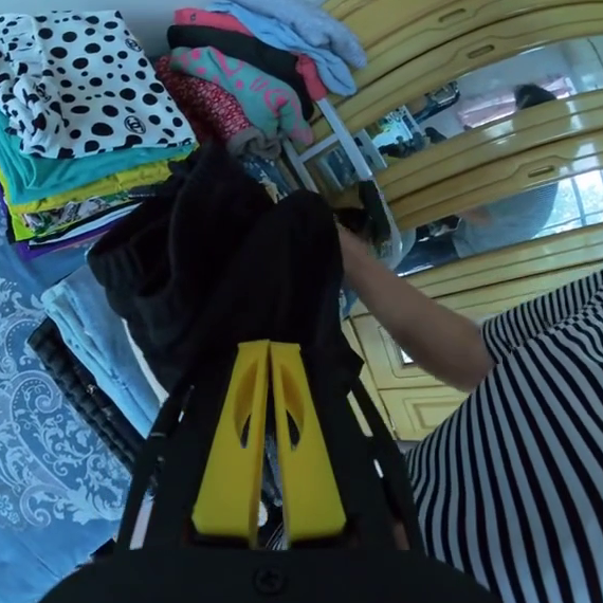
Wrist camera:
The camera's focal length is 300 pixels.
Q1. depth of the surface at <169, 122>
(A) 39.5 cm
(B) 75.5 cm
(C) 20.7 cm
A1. (B)

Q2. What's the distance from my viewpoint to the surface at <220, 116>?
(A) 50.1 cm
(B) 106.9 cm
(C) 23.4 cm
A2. (B)

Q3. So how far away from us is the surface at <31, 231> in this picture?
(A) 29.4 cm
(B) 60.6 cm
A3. (B)

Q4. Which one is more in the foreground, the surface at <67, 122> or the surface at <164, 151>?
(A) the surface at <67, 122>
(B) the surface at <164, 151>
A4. (A)

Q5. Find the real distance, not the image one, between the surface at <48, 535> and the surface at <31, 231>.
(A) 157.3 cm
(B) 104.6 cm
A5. (B)

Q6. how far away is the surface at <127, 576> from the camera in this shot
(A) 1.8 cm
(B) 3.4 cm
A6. (B)

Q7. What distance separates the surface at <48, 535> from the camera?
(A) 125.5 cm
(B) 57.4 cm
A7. (B)

